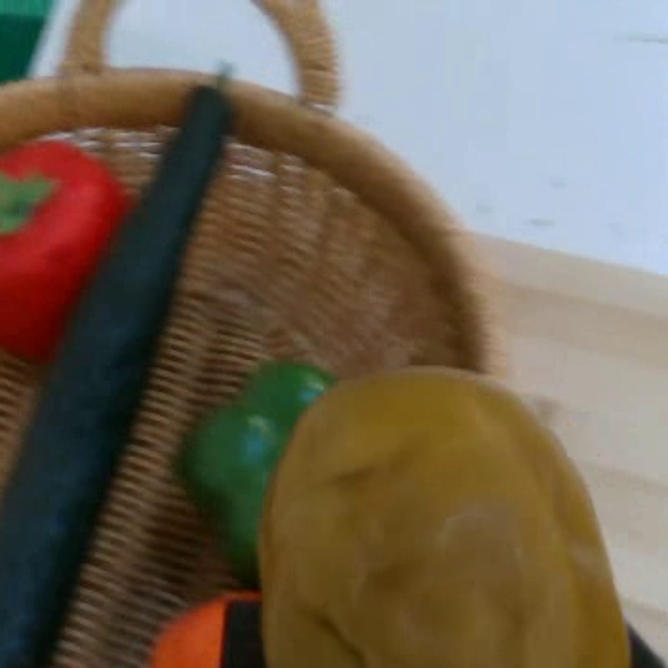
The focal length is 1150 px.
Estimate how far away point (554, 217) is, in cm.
47.8
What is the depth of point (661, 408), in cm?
42.7
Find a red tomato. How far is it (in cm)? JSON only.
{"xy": [21, 244], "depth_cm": 39.5}
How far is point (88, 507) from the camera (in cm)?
38.1
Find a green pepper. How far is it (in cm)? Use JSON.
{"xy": [240, 453], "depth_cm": 33.4}
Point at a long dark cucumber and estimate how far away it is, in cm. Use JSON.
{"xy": [58, 516], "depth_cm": 37.0}
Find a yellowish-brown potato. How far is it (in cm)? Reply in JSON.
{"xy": [442, 600], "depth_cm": 13.7}
